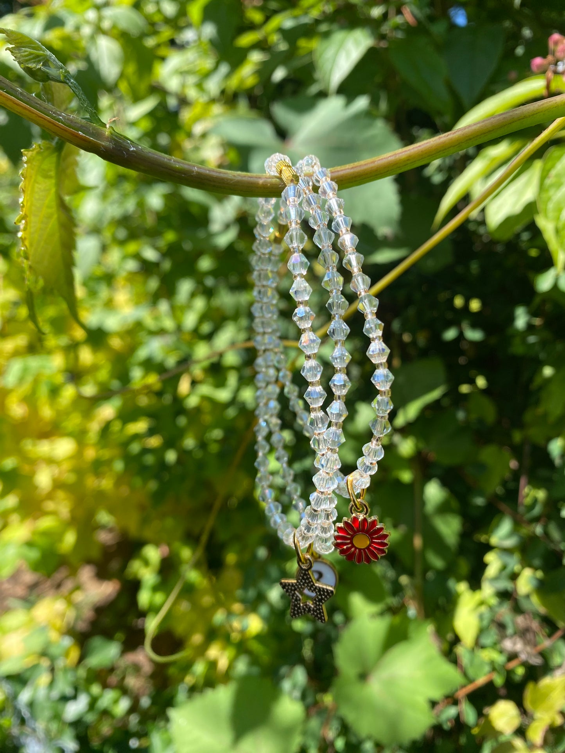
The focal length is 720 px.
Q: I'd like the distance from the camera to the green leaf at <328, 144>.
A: It's 10.3 in away.
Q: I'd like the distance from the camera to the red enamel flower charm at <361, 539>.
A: It's 6.0 in away.
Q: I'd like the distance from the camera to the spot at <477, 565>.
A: It's 11.2 in away.
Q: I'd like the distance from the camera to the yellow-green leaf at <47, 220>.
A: It's 6.3 in away.
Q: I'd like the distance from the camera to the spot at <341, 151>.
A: It's 10.2 in away.
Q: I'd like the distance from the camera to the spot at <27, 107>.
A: It's 4.9 in away.
